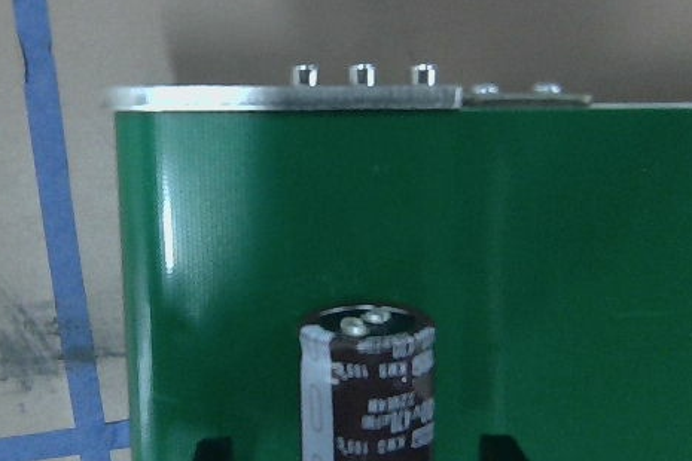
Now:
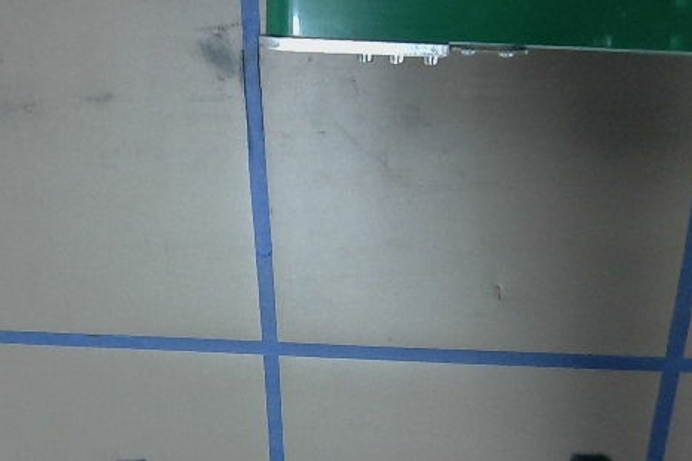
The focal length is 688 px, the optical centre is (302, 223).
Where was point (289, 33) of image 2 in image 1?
out of view
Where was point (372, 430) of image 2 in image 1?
out of view
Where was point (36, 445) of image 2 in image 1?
out of view
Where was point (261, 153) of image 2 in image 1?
out of view
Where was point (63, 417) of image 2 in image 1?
out of view
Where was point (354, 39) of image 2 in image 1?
out of view
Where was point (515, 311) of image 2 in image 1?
out of view
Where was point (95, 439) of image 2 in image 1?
out of view
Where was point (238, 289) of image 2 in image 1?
out of view
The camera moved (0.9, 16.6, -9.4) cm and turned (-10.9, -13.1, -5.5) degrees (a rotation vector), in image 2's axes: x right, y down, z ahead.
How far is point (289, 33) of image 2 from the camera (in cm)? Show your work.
Match in image 1: out of view, so can't triangulate
Depth ≈ 29.9 cm
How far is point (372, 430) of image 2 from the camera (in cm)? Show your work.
Match in image 1: out of view, so can't triangulate
Depth ≈ 45.3 cm
